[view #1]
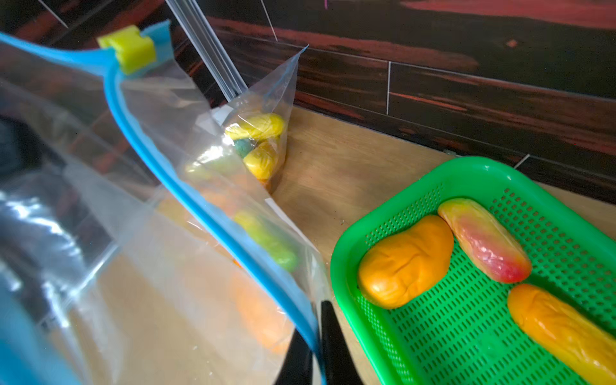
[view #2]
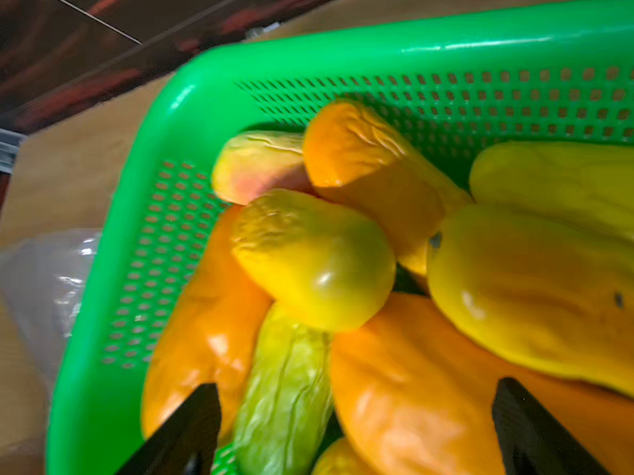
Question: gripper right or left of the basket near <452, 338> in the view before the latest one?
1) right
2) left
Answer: 2)

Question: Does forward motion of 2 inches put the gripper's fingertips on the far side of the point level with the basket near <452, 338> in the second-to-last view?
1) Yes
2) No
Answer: 2)

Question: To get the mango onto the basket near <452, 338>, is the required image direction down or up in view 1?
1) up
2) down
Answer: 2)

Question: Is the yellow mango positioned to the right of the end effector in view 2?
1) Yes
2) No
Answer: 2)

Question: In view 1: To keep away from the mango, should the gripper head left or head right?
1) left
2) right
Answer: 1)

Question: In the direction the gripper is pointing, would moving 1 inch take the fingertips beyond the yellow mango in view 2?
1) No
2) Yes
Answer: 1)

